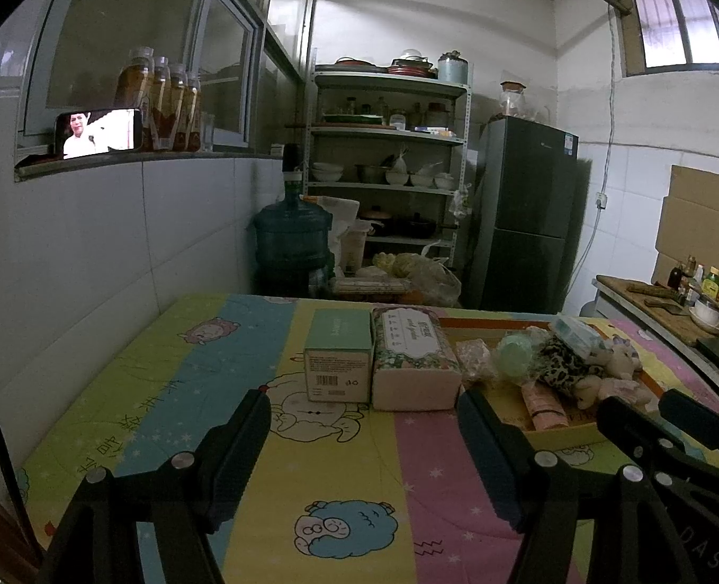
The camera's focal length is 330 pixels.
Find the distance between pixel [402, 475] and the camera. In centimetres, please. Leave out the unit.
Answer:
23.6
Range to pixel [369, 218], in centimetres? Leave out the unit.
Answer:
206.9
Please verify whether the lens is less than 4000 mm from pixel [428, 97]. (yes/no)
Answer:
yes
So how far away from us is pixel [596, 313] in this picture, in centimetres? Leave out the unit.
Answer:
112.9
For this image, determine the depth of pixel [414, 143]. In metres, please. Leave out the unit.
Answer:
2.041
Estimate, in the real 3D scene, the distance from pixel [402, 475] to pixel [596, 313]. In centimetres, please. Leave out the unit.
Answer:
133.5
